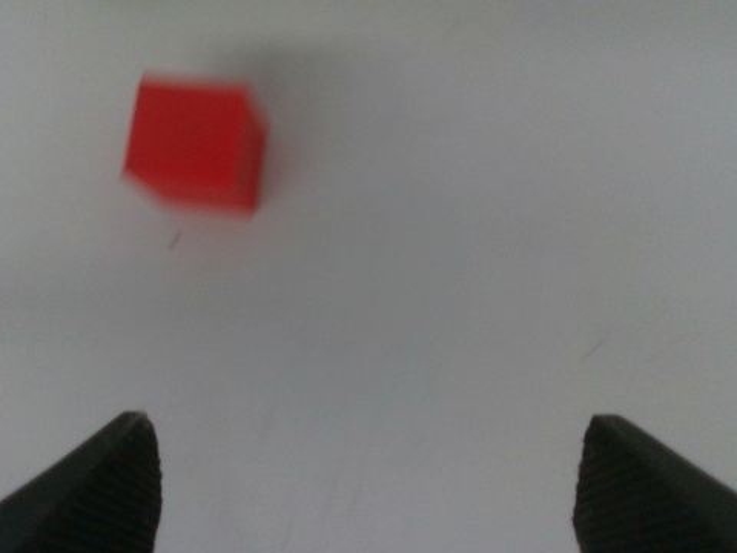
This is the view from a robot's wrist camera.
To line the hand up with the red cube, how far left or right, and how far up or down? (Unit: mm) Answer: 65 millimeters left, then 26 millimeters up
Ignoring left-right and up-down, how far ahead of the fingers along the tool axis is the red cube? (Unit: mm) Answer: approximately 198 millimeters
